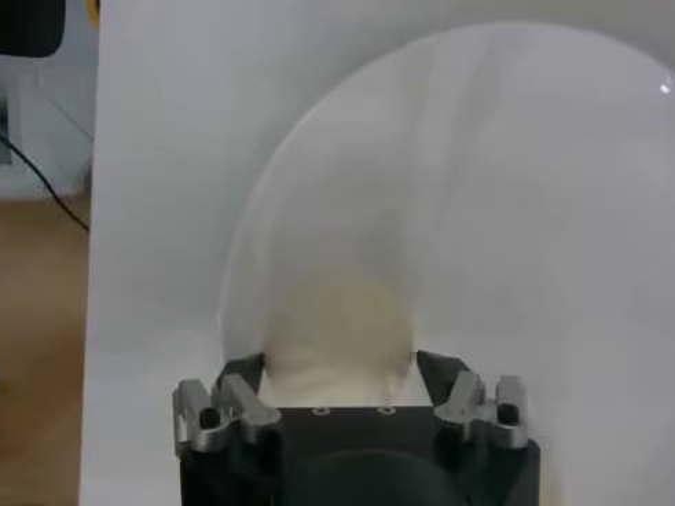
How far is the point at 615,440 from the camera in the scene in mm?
272

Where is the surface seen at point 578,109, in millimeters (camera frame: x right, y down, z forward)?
(129, -77, 248)

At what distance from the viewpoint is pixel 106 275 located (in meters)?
0.238

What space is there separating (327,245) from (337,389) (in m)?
0.083

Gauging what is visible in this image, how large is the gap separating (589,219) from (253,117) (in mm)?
197

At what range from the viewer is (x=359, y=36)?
0.248 m

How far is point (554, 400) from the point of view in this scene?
0.267 meters

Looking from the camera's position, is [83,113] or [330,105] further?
[83,113]

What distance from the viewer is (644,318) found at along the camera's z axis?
0.269 metres

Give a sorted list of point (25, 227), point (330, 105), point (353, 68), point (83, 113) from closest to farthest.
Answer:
point (330, 105) < point (353, 68) < point (83, 113) < point (25, 227)

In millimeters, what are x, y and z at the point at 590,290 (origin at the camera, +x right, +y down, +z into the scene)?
(146, 22, 266)

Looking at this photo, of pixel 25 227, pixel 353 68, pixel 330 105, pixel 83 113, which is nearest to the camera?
pixel 330 105

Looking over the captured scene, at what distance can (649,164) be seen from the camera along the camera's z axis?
257 mm

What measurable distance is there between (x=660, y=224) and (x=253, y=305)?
0.234 m

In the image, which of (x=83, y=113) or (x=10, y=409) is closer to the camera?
(x=83, y=113)

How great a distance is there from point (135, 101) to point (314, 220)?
11.4 cm

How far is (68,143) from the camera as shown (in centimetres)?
73.8

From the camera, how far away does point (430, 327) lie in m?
0.256

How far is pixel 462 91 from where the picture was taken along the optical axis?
23.8 centimetres

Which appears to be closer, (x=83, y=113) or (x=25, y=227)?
(x=83, y=113)

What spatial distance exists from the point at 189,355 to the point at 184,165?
0.103m

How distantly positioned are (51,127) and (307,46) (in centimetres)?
66.6

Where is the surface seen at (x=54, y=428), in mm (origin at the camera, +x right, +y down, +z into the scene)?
(-623, 385, 959)
